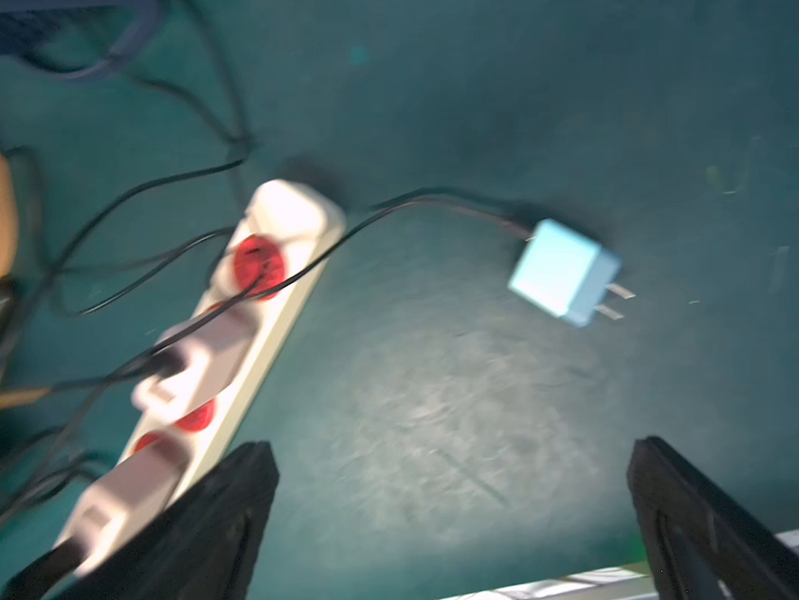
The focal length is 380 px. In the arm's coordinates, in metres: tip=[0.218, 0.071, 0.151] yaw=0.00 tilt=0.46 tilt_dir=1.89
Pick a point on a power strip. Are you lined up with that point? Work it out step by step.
Power strip: at (292, 219)
Spot straight below the gripper: (485, 333)
Offset right in the image ≈ -0.114 m
Offset up in the image ≈ 0.064 m
Image right, in the arm's axes = (cos(yaw), sin(yaw)) = (cos(0.00), sin(0.00)) = (1.000, 0.000)
Image up, in the arm's axes = (-sin(yaw), cos(yaw)) = (0.000, 1.000)
Move = offset right × image right + offset up × image up = -0.114 × (1.000, 0.000) + 0.064 × (0.000, 1.000) = (-0.114, 0.064) m
Target = tip + move = (0.218, 0.071) + (-0.114, 0.064) = (0.104, 0.135) m
Distance to move = √((-0.114)² + 0.064²) = 0.131 m
Lined up (within 0.02 m)? 0.131 ≥ 0.02, so no
